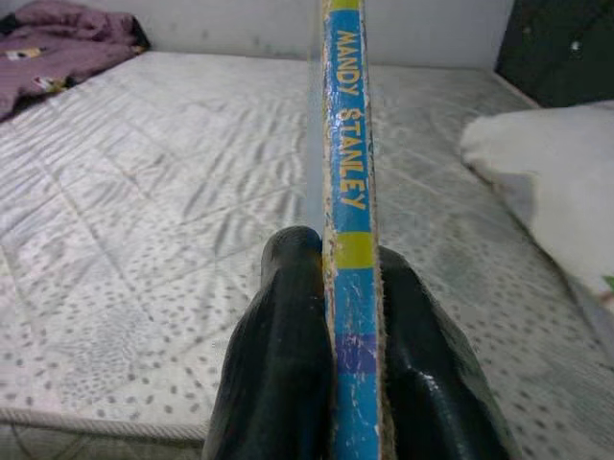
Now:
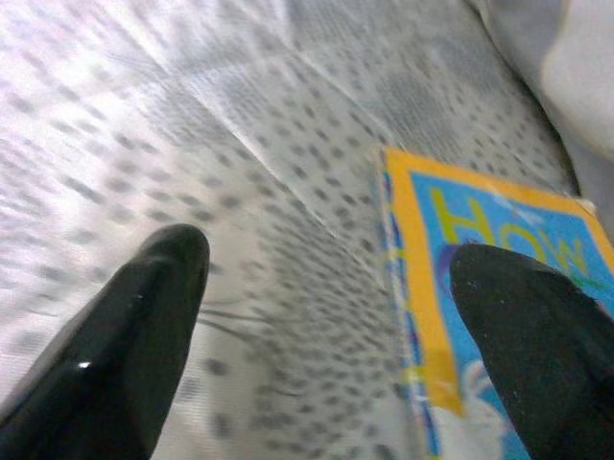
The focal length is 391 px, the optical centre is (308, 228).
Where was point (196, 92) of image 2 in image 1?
hidden
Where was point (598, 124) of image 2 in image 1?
[566, 260]
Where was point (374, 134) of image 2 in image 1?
[435, 287]
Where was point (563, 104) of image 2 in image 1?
[548, 248]
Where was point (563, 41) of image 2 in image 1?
[538, 213]
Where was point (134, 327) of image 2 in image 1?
on the gripper
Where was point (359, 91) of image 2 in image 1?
[422, 263]
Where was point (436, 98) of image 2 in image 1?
[469, 256]
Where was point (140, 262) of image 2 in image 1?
on the gripper
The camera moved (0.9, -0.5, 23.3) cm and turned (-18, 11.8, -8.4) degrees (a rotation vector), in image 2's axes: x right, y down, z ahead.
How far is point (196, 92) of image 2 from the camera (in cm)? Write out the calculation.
Same point in image 1: hidden, so can't triangulate
Depth ≈ 21.7 cm
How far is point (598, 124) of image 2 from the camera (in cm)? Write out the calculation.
Same point in image 1: (566, 260)
Lens distortion: small
Corrected for the turn = (566, 260) rotated by (18, -11.8, 8.4) degrees = (467, 167)
Shift in x = 467 − 598 = -131 px
Pixels from centre = 467 − 308 = 159 px
Depth = (focal length × move right − pixels from centre × move ahead) ÷ shift = (391 × 0.9 − 159 × 23.3) ÷ (-131) = (351.9 − 3704.7) ÷ (-131) = -3352.8 ÷ (-131) = 25.6 cm
